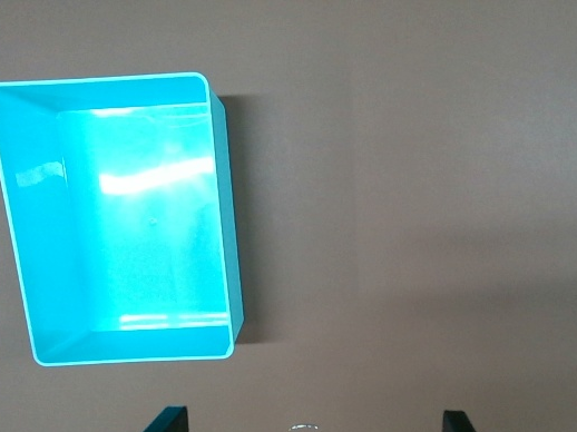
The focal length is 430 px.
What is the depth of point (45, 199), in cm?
53.2
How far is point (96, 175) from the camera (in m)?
0.57
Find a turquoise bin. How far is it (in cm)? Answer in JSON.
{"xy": [115, 172], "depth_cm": 57.2}
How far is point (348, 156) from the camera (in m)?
0.57
